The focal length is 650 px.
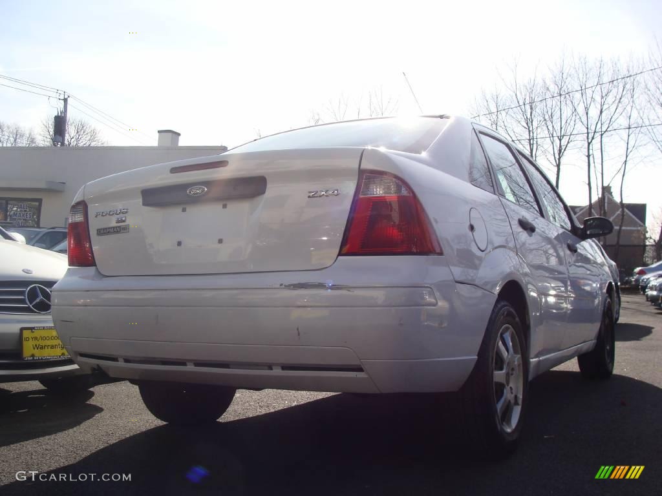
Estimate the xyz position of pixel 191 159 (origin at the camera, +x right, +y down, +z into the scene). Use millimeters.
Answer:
(-626, -395, 2906)

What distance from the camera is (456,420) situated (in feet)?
8.94

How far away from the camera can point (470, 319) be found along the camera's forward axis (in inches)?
99.2

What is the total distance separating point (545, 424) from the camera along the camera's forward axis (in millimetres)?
3695

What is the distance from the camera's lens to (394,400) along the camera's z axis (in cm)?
438

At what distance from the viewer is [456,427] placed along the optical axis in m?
2.75

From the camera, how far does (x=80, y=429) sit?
3.59 m

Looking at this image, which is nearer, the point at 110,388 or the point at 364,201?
the point at 364,201

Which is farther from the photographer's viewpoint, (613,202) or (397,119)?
(613,202)

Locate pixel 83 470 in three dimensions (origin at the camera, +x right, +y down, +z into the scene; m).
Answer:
(-1.09, 0.98, 2.86)

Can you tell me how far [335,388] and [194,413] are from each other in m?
1.44

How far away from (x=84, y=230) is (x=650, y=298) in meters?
15.3

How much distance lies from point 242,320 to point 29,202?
84.2ft

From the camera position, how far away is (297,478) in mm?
2740

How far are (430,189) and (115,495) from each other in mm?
1724

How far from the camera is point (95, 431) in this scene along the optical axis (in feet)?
11.6

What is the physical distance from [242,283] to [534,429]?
79.7 inches

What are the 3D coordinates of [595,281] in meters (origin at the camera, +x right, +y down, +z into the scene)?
(1.91, 0.25, 4.70)

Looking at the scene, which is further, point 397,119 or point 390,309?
point 397,119

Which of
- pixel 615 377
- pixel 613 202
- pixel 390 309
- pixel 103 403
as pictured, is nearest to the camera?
pixel 390 309

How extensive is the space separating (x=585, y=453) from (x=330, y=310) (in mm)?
1640

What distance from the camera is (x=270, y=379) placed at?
251cm

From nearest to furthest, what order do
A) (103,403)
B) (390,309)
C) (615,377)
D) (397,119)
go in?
(390,309) → (397,119) → (103,403) → (615,377)
